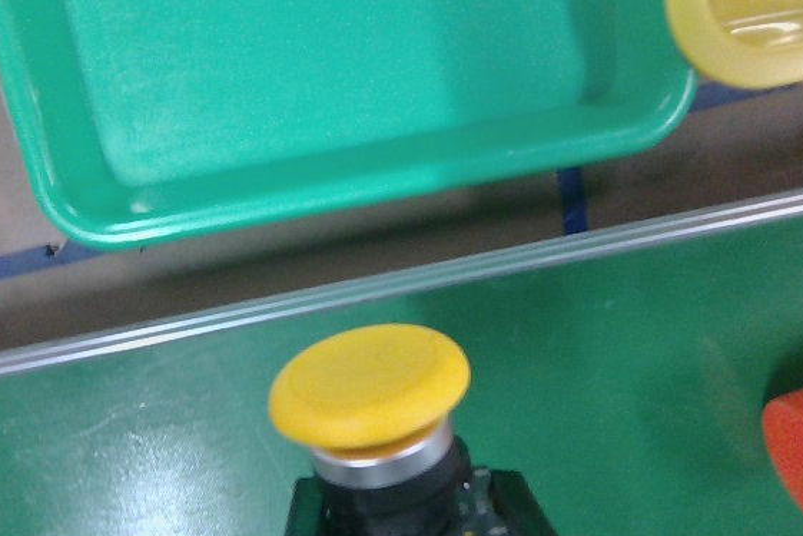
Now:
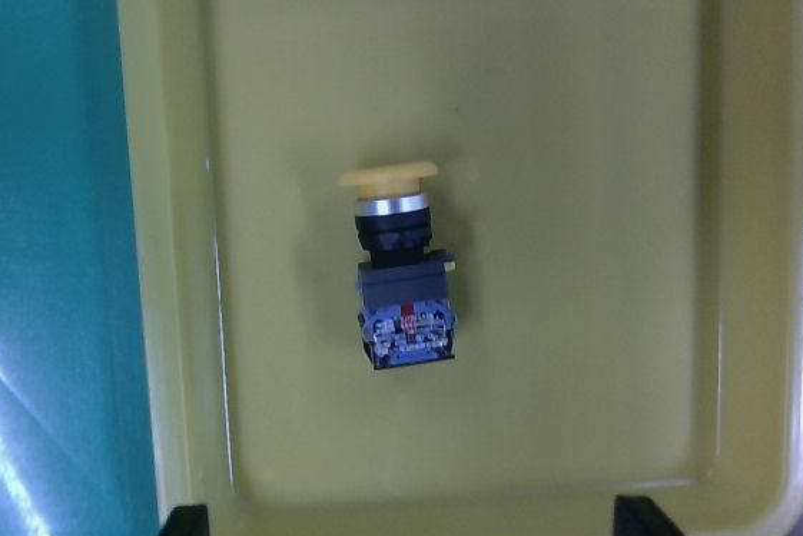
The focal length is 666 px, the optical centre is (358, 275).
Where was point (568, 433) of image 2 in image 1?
out of view
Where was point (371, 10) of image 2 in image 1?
out of view
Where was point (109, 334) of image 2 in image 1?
out of view
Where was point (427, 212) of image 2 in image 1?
out of view
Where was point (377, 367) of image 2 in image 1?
out of view
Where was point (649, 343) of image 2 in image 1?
out of view
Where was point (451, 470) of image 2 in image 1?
out of view
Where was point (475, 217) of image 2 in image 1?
out of view
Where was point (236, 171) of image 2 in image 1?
out of view
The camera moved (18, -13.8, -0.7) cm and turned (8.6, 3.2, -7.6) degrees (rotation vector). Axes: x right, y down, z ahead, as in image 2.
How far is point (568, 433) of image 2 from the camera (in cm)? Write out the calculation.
Same point in image 1: out of view, so can't triangulate
Estimated depth ≈ 29.0 cm
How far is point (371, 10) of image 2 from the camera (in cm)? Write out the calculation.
Same point in image 1: out of view, so can't triangulate
Estimated depth ≈ 26.7 cm
